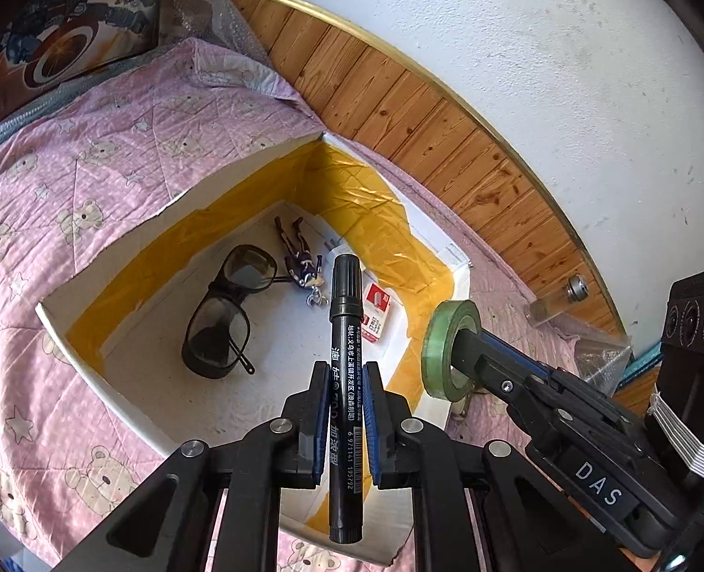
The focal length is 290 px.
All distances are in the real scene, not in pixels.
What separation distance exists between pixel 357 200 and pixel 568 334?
0.875m

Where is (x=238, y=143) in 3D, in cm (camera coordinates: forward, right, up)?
(38.4, -17.2, 22.0)

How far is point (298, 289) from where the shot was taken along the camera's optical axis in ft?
1.022

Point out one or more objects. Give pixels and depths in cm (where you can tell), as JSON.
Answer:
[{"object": "black marker", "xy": [345, 353], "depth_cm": 12.1}, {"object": "small figurine", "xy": [301, 259], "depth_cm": 31.9}, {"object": "glass jar", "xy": [556, 303]}, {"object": "open white box", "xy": [110, 390], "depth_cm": 8.9}, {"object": "pink bear-print bedspread", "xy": [64, 198]}]

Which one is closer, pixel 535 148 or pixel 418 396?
pixel 418 396

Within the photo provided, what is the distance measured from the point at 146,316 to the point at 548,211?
2.486ft

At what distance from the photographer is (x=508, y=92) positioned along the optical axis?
0.416m

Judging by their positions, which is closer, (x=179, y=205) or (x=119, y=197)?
(x=179, y=205)

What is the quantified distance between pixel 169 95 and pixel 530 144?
0.698 metres

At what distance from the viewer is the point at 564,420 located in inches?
2.59

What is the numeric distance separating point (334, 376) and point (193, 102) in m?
0.501

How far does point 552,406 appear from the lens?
0.075m

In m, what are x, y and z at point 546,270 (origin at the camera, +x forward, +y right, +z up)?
(0.659, 0.528, 0.047)

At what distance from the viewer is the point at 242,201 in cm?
25.2

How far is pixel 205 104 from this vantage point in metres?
0.377

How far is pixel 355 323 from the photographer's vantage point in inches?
5.04

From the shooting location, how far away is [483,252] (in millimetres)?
668
